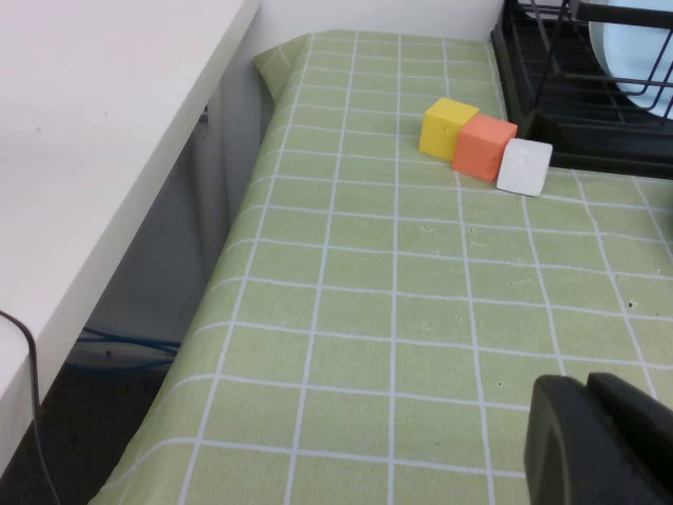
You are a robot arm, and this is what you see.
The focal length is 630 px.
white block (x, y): (525, 165)
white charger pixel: White charger not found.
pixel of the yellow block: (447, 125)
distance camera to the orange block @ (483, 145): 49.2 centimetres.
